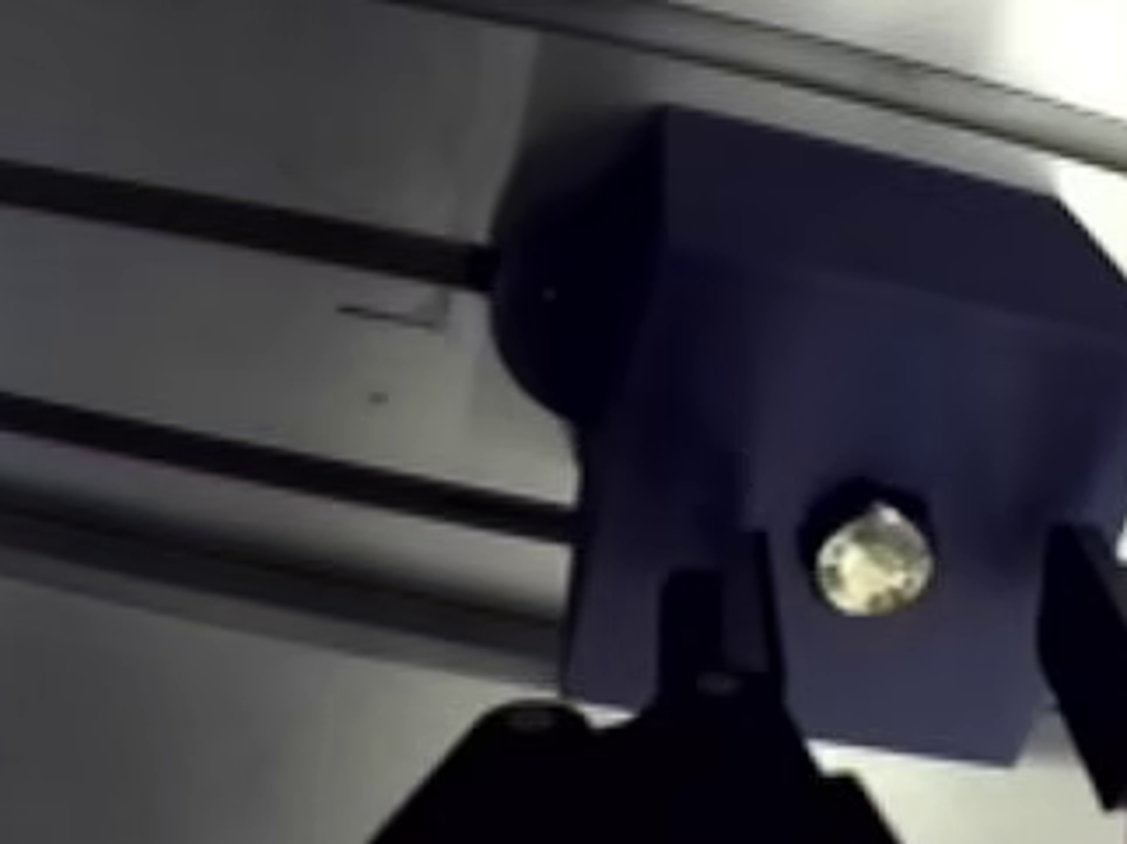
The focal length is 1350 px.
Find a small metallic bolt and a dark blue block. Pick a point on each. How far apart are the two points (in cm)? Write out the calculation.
Small metallic bolt: pixel (876, 558), depth ≈ 18.1 cm
Dark blue block: pixel (810, 316), depth ≈ 16.9 cm
Difference across the image ≈ 3.3 cm
Depth difference = 18.1 − 16.9 = 1.2 cm
Straight-line distance = √(difference across the image² + depth difference²) = √(3.3² + 1.2²) = 3.5 cm
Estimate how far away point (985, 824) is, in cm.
30.0
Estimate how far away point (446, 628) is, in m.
0.275
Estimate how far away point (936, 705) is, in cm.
19.7
